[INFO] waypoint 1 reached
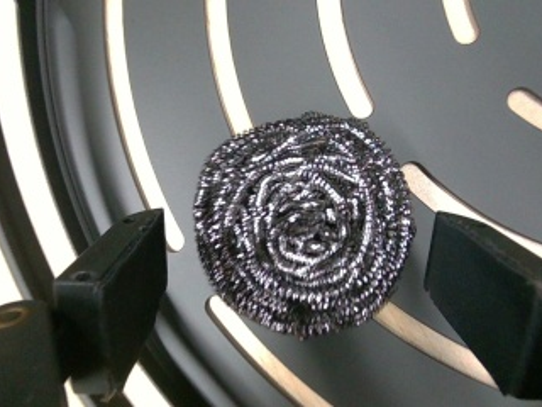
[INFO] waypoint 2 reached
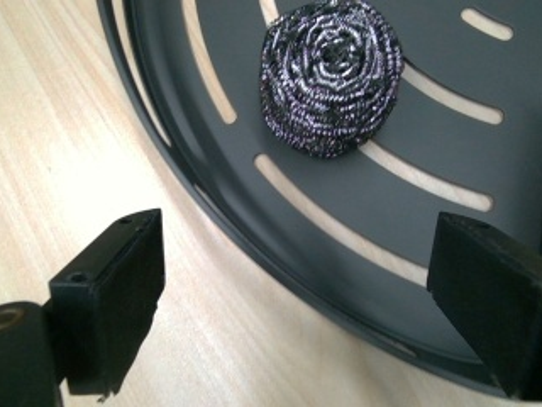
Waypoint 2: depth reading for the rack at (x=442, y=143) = 17.2 cm
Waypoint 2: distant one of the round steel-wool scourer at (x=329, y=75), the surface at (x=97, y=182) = The surface at (x=97, y=182)
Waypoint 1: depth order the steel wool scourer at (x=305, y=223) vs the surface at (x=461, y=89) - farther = The surface at (x=461, y=89)
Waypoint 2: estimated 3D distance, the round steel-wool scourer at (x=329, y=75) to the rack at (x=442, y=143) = 6.9 cm
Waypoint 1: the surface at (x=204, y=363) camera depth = 13.4 cm
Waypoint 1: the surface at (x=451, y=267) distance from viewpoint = 8.7 cm
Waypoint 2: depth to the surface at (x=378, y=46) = 14.1 cm
